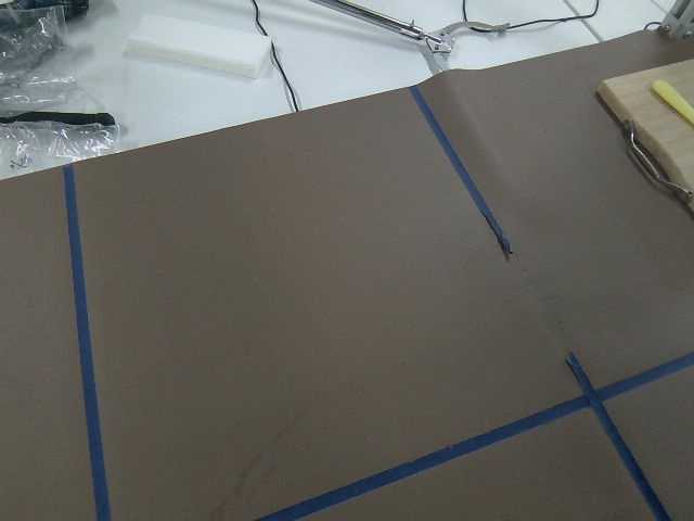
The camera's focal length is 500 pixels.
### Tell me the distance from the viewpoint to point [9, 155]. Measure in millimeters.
around 643 mm

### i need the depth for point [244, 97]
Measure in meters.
around 0.738 m

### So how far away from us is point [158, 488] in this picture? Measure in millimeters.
around 388 mm

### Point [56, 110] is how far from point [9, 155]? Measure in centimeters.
around 9.1 cm

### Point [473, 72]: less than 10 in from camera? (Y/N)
N

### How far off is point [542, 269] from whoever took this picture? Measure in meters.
around 0.492 m

